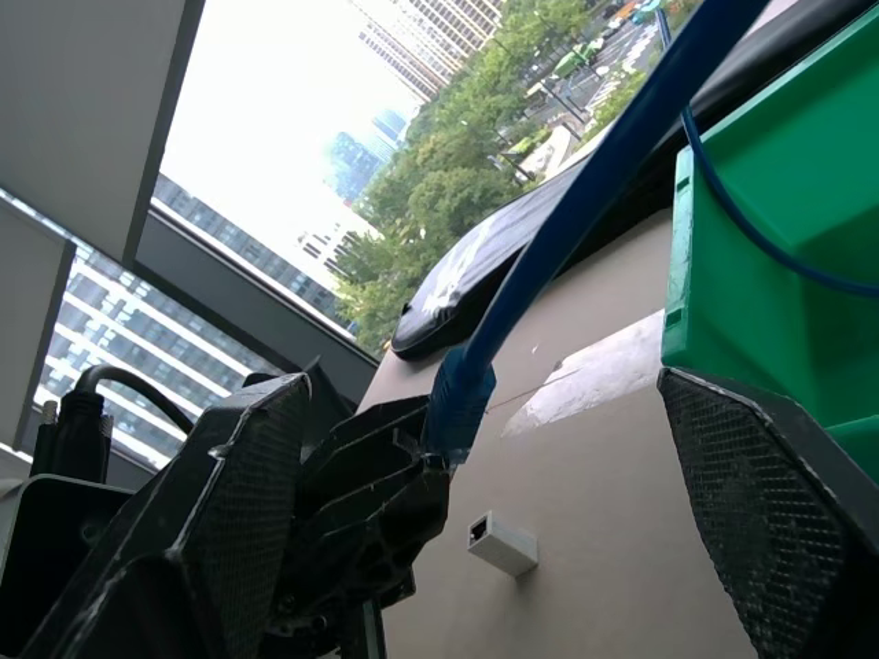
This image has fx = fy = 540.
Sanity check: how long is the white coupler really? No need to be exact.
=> 0.04 m
